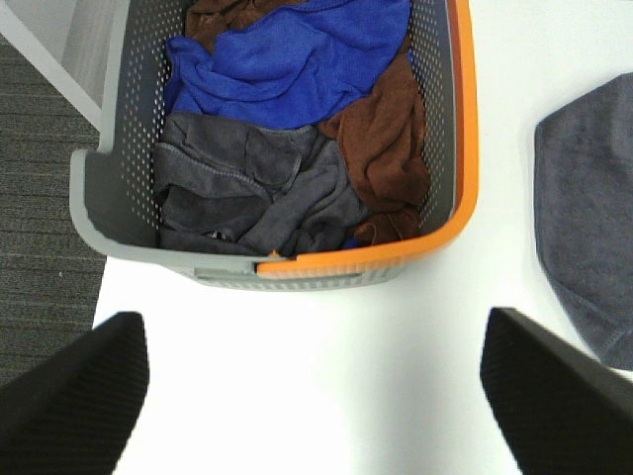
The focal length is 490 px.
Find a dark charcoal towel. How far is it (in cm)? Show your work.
Location: (584, 168)
Edge pixels: (583, 96), (583, 338)
Size in the image = 338 − 96 = 242 px
Physical size ≈ 24.7 cm
Distance = focal length × physical size / size in the image = 490 × 24.7 / 242 = 50.0 cm
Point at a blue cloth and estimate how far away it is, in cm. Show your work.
Location: (287, 71)
Edge pixels: (172, 64), (389, 64)
Size in the image = 389 − 172 = 217 px
Physical size ≈ 21.1 cm
Distance = focal length × physical size / size in the image = 490 × 21.1 / 217 = 47.6 cm
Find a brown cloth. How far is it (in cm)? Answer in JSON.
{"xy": [210, 17], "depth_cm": 50.5}
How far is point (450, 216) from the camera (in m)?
0.31
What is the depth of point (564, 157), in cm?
51.2
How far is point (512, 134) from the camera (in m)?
0.53
